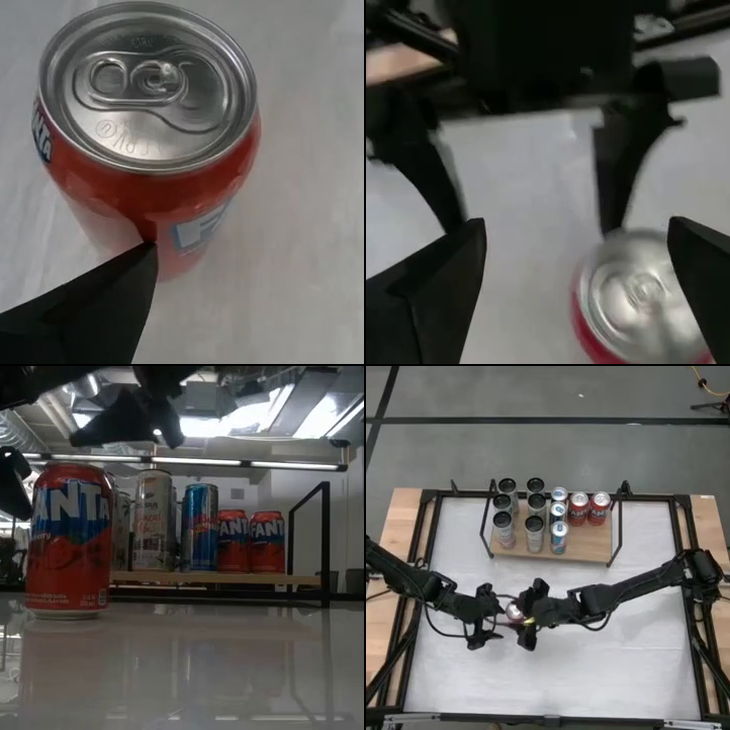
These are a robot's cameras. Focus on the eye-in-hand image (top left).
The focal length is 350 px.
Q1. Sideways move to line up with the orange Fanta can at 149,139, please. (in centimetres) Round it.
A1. It comes to 3 centimetres left.

